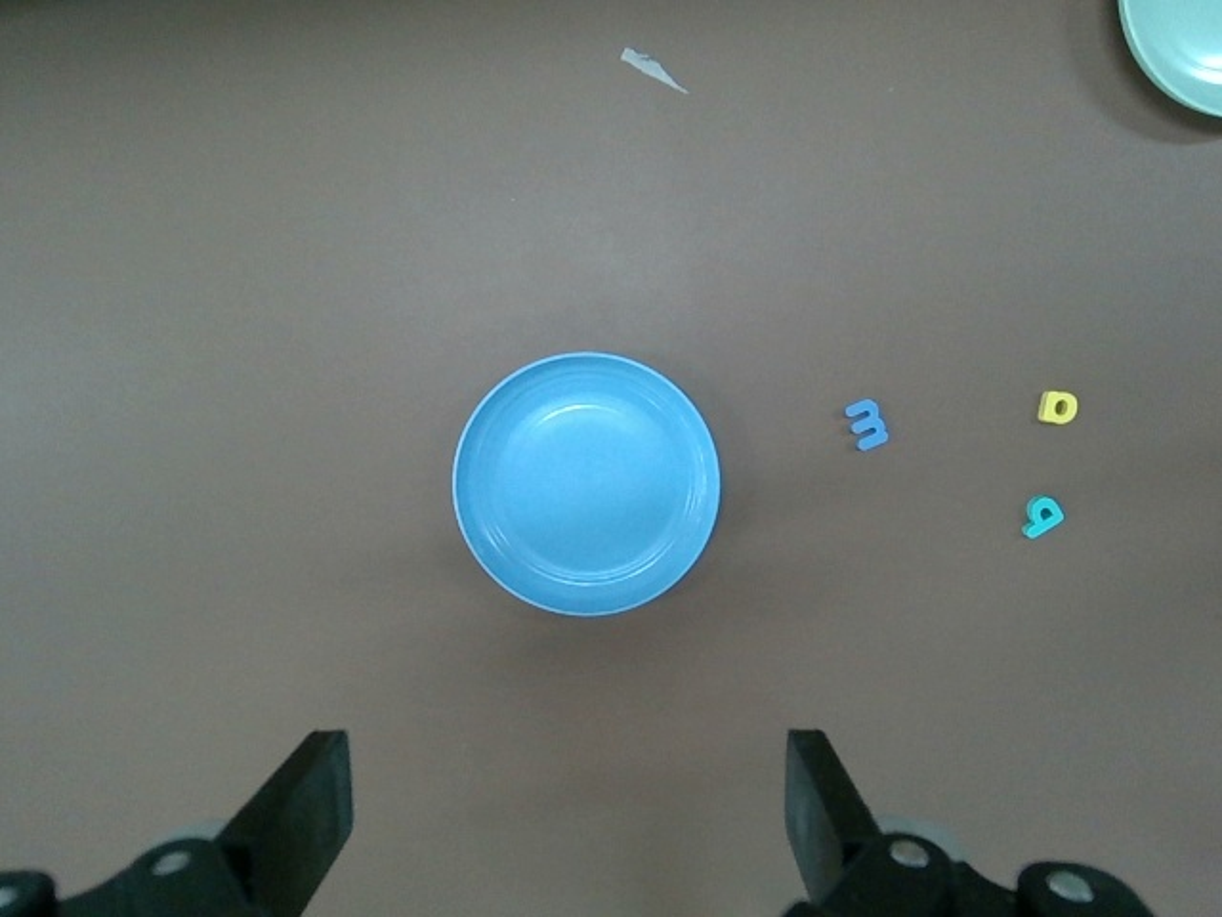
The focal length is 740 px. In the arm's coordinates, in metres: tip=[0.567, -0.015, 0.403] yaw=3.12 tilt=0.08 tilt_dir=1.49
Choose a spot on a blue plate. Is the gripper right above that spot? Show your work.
Blue plate: at (587, 478)
Where the gripper would land: (605, 462)
Offset right in the picture ~ -0.015 m
Offset up in the picture ~ -0.012 m
Picture right, in the arm's axes = (cos(yaw), sin(yaw)) = (cos(3.12), sin(3.12)) = (-1.000, 0.022)
Picture up, in the arm's axes = (-sin(yaw), cos(yaw)) = (-0.022, -1.000)
Move = offset right * picture right + offset up * picture up = -0.015 * (-1.000, 0.022) + (-0.012) * (-0.022, -1.000) = (0.015, 0.012) m
Goal = tip + move = (0.567, -0.015) + (0.015, 0.012) = (0.582, -0.003) m
Length of the move = sqrt(0.015**2 + 0.012**2) = 0.019 m
Lined up (within 0.02 m)? 0.019 < 0.02, so yes
